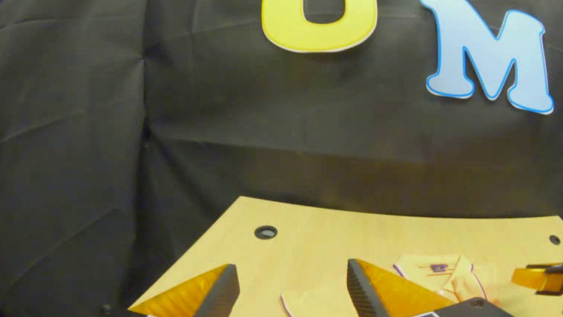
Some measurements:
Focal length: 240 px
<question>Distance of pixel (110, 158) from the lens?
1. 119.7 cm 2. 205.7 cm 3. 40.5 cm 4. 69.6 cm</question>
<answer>4</answer>
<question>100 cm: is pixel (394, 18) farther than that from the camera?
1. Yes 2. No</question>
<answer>2</answer>
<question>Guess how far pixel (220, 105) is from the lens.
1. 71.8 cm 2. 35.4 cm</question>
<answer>1</answer>
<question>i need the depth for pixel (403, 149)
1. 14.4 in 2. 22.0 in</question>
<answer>2</answer>
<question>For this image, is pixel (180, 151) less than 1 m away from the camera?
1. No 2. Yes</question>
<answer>2</answer>
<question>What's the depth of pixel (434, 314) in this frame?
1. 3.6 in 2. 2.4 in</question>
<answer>2</answer>
